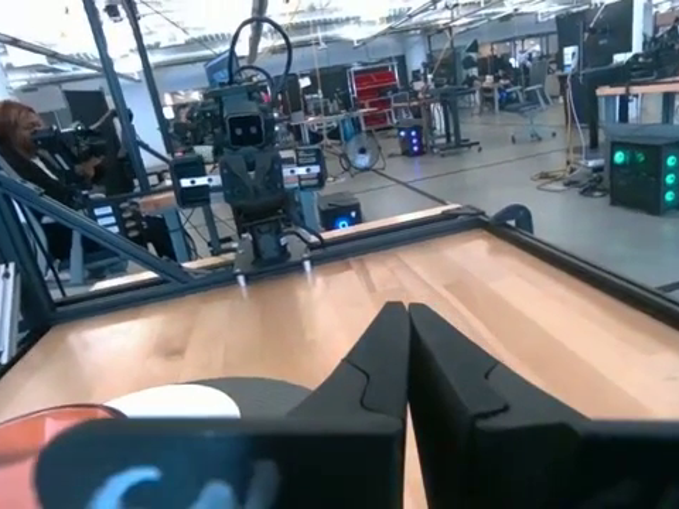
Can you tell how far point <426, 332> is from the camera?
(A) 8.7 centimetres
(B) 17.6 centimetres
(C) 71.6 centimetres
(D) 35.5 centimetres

(A)

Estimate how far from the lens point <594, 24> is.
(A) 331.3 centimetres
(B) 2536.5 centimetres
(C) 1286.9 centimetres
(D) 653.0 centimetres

(A)

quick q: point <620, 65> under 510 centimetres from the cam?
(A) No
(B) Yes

(B)

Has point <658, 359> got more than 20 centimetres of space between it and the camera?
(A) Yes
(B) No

(A)

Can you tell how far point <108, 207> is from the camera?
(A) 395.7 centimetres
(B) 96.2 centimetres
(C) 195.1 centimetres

(C)

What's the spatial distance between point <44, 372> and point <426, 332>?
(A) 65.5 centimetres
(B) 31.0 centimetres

(A)

